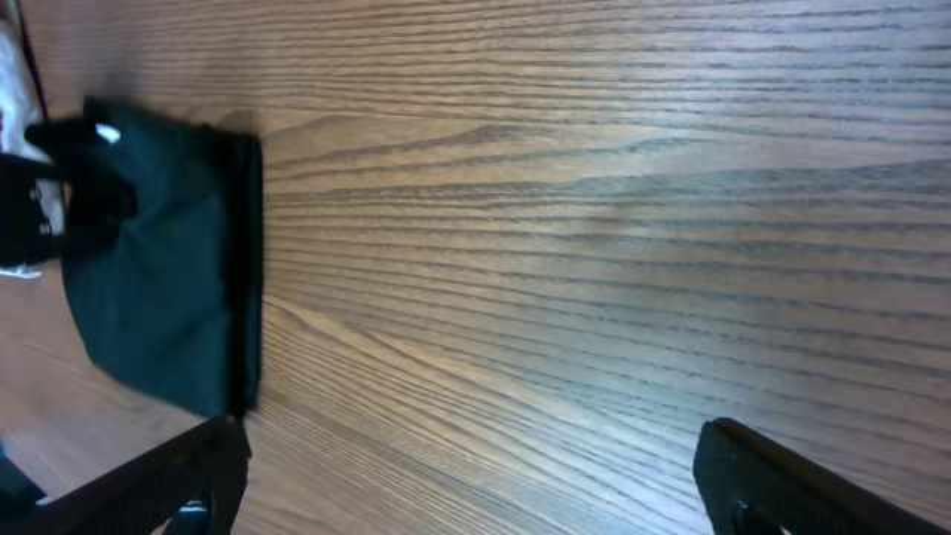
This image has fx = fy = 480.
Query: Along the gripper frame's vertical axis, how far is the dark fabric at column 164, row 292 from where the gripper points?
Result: 9.1 centimeters down
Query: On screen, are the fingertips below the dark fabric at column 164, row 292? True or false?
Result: true
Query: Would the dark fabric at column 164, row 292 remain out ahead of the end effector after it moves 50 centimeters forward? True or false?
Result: false
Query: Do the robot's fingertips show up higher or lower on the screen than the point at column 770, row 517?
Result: higher
